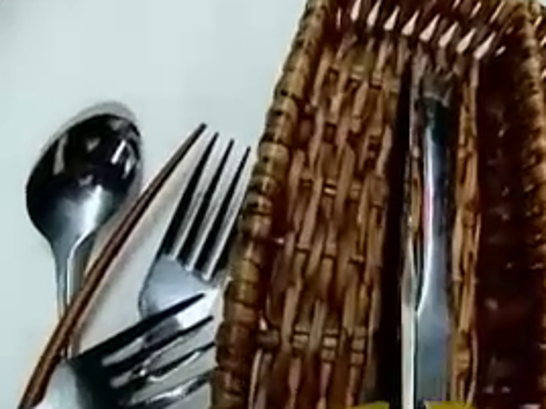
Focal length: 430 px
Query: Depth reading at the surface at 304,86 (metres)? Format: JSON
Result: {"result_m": 0.119}
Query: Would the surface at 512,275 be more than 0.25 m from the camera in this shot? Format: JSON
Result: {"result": false}
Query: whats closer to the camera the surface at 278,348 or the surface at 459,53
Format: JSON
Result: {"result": "surface at 278,348"}
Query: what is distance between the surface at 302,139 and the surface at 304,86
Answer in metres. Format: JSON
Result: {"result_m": 0.044}
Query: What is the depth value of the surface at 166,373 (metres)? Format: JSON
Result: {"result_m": 0.129}
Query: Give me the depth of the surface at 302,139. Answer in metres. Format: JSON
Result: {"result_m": 0.163}
